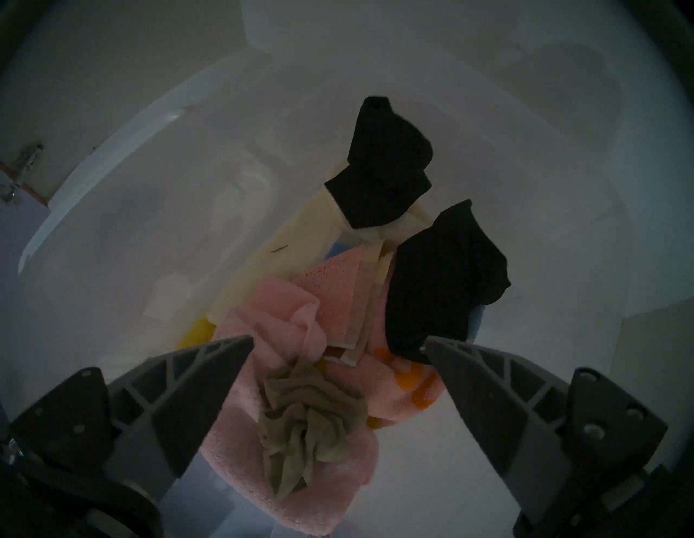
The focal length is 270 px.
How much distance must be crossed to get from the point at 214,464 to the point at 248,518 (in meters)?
0.15

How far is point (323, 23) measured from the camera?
14.43 inches

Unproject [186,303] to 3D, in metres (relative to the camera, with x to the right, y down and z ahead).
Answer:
(-0.199, 0.048, 0.319)

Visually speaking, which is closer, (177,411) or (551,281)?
(177,411)

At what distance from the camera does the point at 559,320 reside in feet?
1.23

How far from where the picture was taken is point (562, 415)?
0.05 m

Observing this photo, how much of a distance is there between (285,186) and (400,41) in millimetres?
262

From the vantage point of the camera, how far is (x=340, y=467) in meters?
0.21

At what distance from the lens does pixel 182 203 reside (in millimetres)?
361

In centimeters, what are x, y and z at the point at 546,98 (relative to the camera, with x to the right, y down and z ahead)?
(24.5, -20.1, 26.4)

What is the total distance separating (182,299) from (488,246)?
36.5cm

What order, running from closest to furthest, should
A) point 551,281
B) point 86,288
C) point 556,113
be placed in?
point 556,113 < point 86,288 < point 551,281

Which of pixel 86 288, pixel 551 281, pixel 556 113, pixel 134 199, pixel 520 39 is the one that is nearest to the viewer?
pixel 520 39

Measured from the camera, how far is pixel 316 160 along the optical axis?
410 millimetres

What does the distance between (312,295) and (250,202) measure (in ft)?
0.63

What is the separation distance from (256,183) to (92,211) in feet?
0.87

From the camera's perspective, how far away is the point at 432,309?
0.26 meters

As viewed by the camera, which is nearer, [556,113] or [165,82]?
[556,113]

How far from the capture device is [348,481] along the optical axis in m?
0.21

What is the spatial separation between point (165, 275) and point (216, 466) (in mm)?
244

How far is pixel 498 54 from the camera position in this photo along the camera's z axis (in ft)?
0.86

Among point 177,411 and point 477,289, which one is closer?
point 177,411

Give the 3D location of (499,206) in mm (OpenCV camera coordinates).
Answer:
(264, -99, 423)
